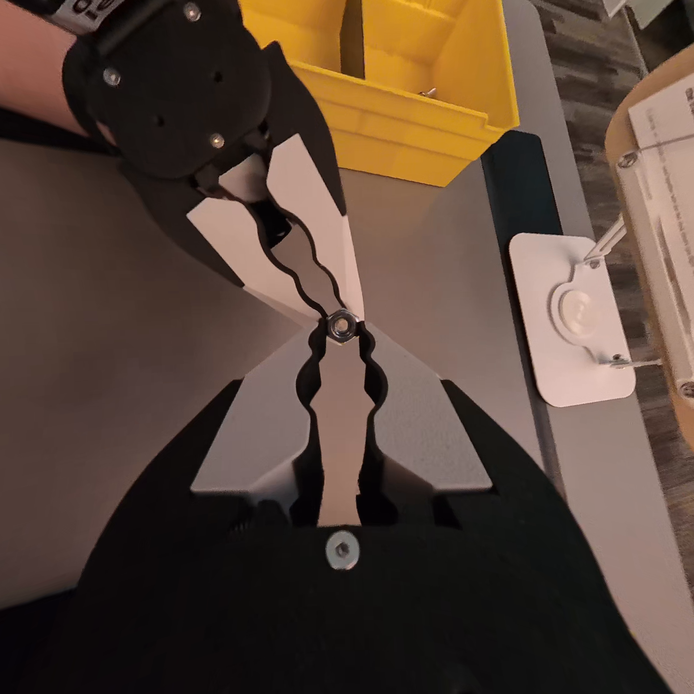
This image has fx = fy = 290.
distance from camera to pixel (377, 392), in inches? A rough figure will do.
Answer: 4 in
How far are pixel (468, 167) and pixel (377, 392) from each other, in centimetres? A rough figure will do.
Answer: 41 cm
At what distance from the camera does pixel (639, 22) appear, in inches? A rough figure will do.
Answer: 85 in
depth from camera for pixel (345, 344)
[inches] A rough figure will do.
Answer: 12 in
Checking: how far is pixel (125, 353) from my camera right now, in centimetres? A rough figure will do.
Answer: 24 cm
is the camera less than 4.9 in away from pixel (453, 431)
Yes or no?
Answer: yes
